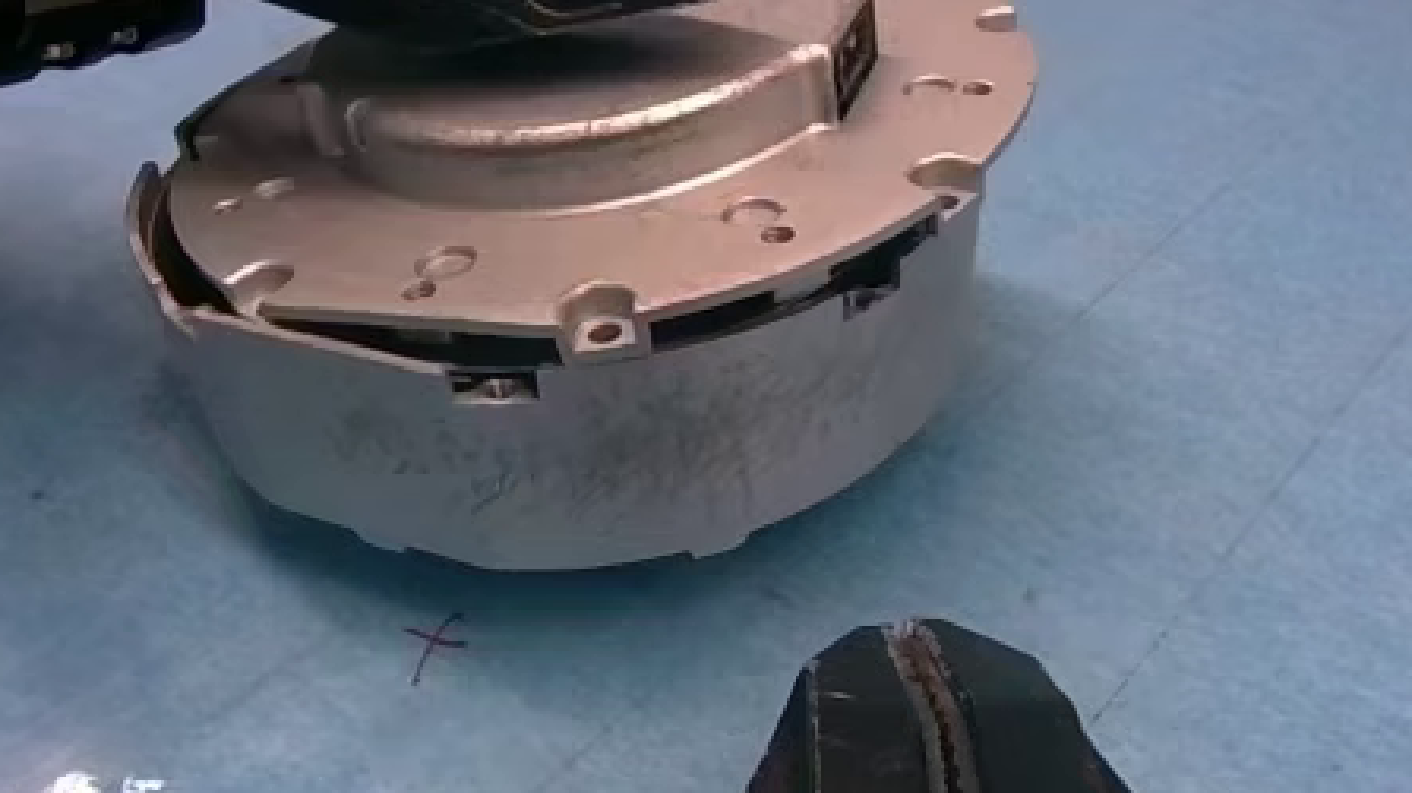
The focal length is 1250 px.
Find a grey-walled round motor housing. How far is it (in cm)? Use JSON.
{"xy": [601, 295], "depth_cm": 10.8}
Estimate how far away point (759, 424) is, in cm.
11.8
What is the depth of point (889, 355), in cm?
12.4
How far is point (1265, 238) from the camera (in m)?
0.186
